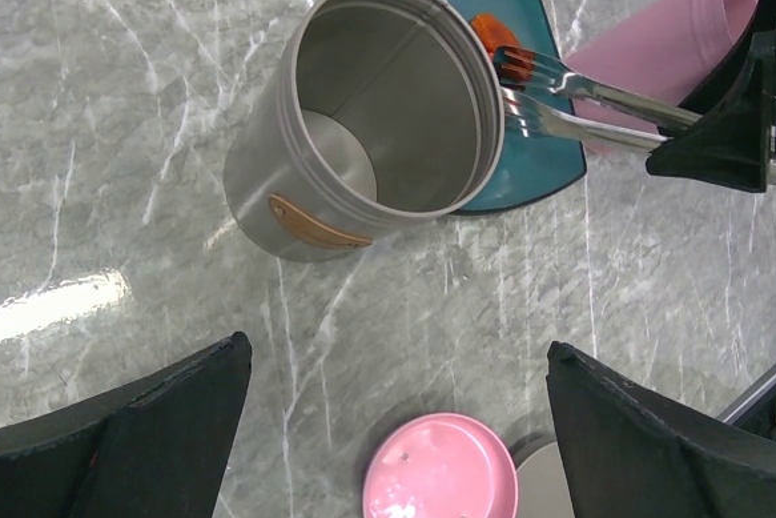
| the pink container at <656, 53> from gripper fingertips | 37.3 cm |
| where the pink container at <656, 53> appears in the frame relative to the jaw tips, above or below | above |
